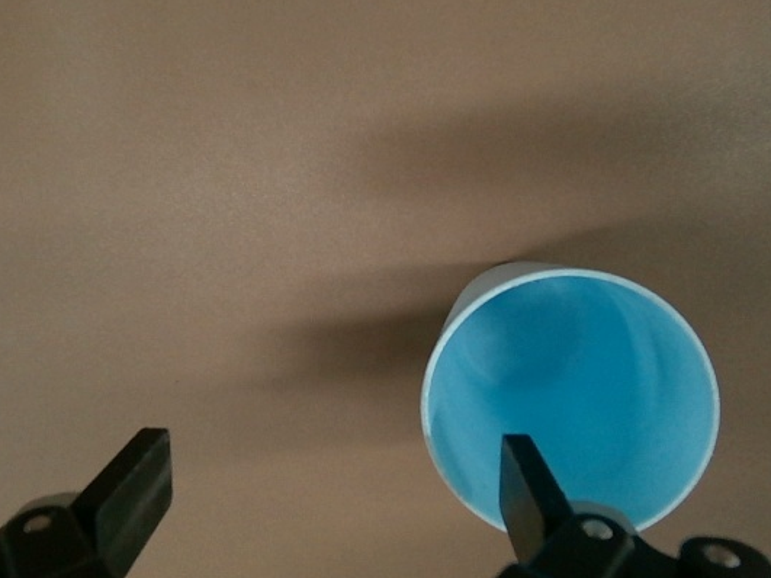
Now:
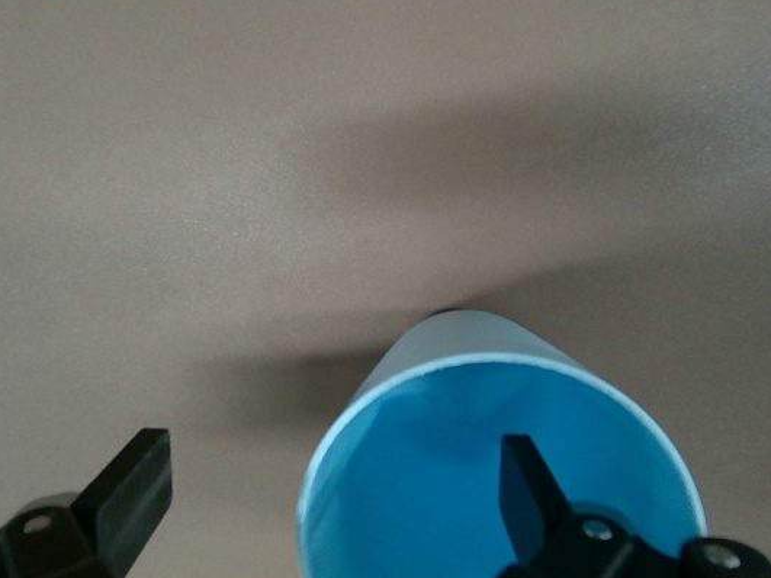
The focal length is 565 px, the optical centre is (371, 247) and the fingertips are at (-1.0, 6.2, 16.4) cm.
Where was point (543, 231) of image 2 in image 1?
[583, 198]
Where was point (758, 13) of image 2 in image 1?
[760, 20]
